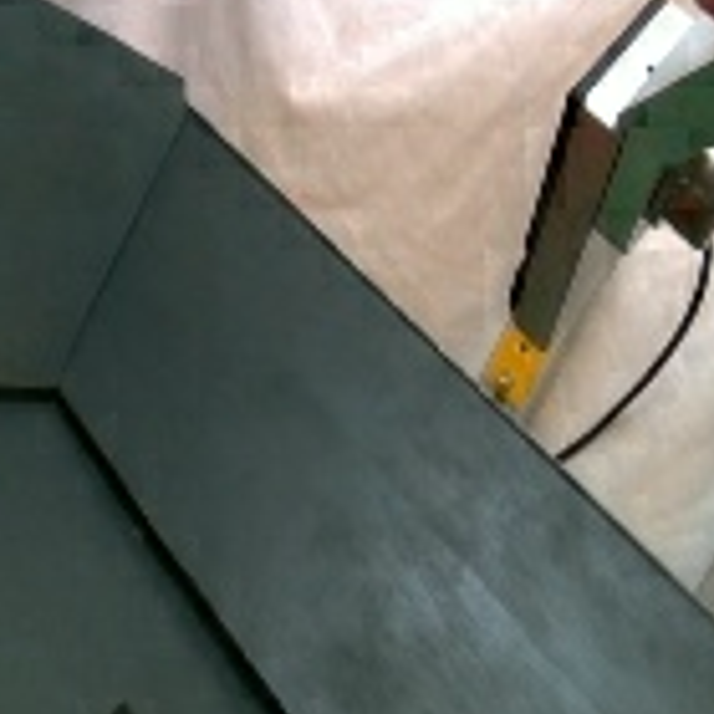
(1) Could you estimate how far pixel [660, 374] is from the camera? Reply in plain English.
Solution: About 57cm.
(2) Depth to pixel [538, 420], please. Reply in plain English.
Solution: Around 61cm.
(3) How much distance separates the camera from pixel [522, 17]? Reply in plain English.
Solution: Somewhere near 60cm.
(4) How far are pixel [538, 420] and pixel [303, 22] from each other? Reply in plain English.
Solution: Somewhere around 33cm.
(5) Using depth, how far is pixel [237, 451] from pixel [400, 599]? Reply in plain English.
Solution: Estimated: 12cm.
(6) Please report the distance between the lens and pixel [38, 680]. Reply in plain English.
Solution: Its depth is about 35cm.
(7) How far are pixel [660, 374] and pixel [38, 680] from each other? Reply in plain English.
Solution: The distance is about 43cm.
